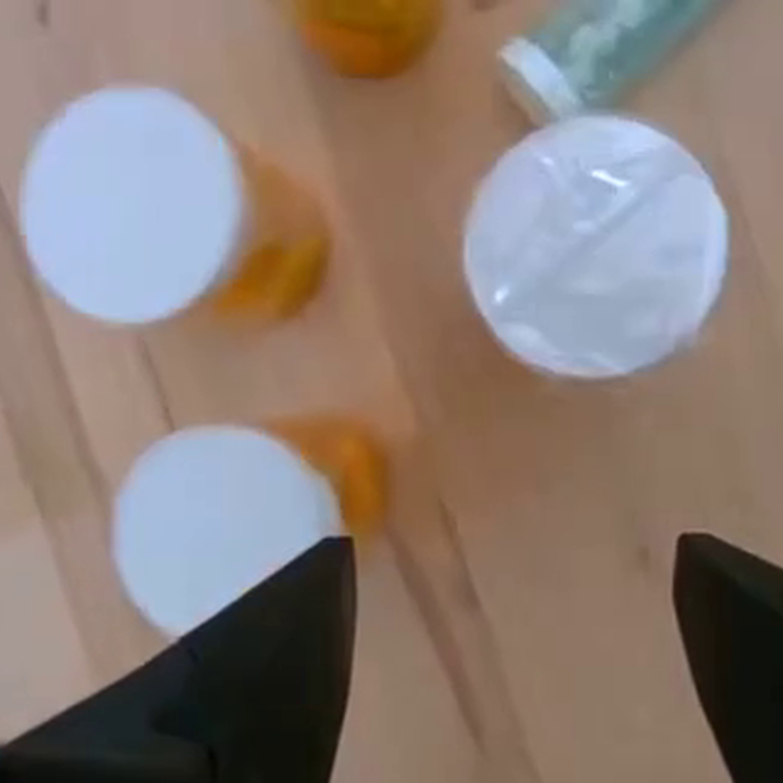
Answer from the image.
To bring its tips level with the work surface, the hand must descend 0.102 metres.
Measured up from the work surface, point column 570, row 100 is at 0.022 metres.
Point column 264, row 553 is 0.067 metres above the work surface.
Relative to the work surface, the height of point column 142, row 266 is 0.068 metres.
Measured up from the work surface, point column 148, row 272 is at 0.068 metres.
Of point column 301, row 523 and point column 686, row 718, point column 686, row 718 is lower.
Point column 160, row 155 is 0.066 metres above the work surface.
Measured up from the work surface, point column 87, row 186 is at 0.067 metres.
